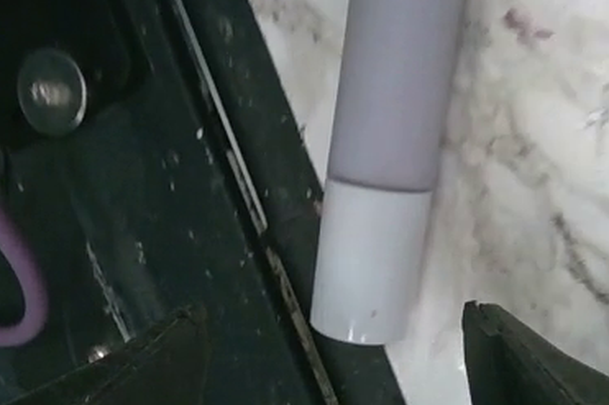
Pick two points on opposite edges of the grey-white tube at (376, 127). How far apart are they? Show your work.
Physical size: about 3.3 cm
Edge pixels: (333, 122), (444, 136)
Size in the image = sqrt((444 - 333)^2 + (136 - 122)^2) = 112 px
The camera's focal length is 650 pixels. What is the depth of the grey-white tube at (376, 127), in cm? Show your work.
Distance from the camera = focal length * physical size / size in the image = 650 * 3.3 / 112 = 19.2 cm
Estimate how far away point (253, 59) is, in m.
0.216
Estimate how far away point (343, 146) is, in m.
0.186
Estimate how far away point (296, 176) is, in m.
0.218
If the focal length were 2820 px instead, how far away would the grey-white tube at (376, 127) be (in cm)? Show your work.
Distance from the camera = focal length * physical size / size in the image = 2820 * 3.3 / 112 = 83.1 cm
